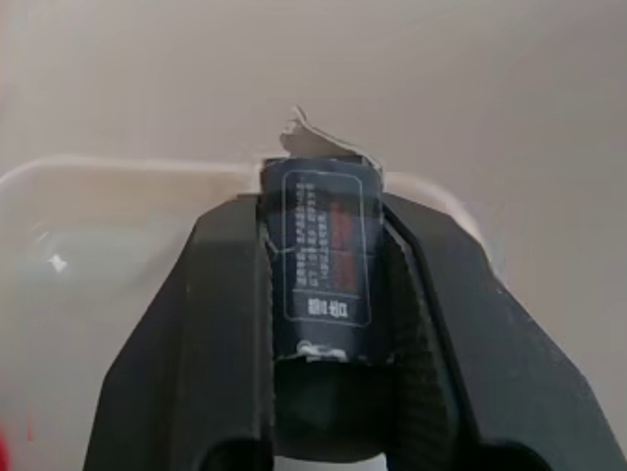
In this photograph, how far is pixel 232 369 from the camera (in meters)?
0.06

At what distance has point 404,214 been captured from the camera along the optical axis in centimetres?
8.6

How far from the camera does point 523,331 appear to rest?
6.9cm

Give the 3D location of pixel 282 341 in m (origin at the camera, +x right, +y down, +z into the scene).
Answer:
(-0.003, 0.010, 0.074)

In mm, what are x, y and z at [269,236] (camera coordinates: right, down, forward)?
(-5, 0, 83)

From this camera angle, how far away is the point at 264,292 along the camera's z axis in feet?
0.23

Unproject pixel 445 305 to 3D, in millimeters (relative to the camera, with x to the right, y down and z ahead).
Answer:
(12, 6, 70)

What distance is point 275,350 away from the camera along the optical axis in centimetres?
7.3

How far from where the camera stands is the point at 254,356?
2.51 inches

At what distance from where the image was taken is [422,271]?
0.07m

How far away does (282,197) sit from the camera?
0.09 meters

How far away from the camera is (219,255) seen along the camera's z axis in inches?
2.96
